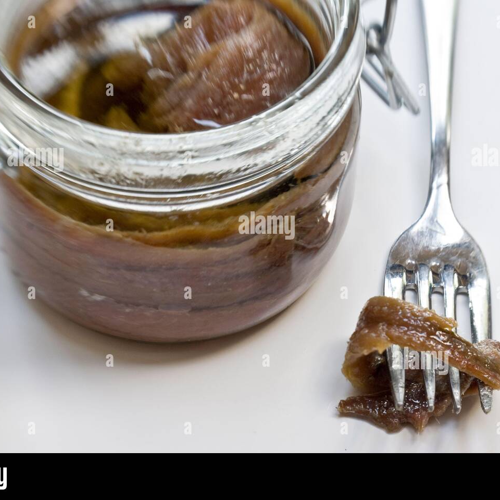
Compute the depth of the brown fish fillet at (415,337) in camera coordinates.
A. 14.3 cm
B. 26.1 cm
B
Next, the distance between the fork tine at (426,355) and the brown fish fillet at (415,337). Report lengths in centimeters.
0.7 cm.
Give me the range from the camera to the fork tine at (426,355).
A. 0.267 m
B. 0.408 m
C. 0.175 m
A
